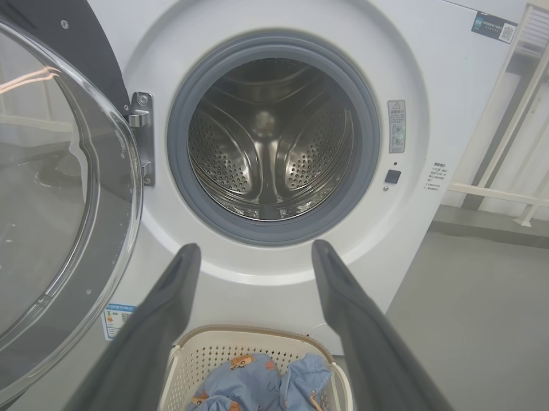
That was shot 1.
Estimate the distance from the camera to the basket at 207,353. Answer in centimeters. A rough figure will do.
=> 52 cm
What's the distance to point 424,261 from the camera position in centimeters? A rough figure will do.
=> 110 cm
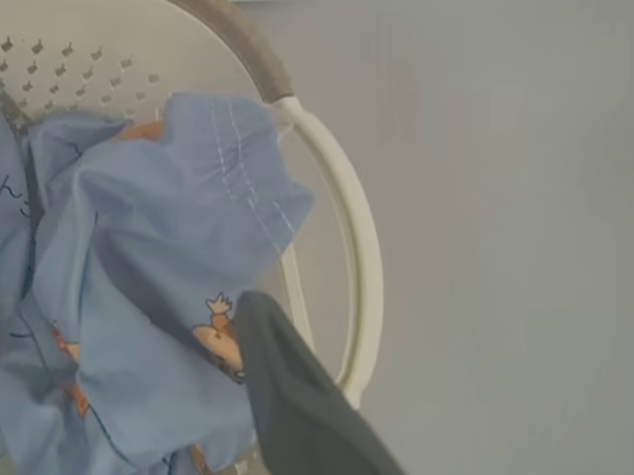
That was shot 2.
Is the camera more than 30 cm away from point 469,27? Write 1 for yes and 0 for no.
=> 1
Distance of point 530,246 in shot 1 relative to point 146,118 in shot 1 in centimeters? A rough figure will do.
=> 173 cm
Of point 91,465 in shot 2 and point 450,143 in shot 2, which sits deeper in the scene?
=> point 450,143 in shot 2
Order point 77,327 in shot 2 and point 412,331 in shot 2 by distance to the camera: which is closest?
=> point 77,327 in shot 2
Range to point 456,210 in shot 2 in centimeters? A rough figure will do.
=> 45 cm
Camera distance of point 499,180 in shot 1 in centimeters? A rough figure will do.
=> 136 cm
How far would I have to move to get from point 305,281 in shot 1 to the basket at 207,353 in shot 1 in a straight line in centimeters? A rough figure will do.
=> 23 cm
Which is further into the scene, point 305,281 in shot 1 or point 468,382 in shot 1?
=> point 468,382 in shot 1
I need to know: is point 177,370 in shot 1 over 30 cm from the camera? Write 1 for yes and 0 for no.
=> 1
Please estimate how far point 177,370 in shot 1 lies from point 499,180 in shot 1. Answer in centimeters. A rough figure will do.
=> 158 cm
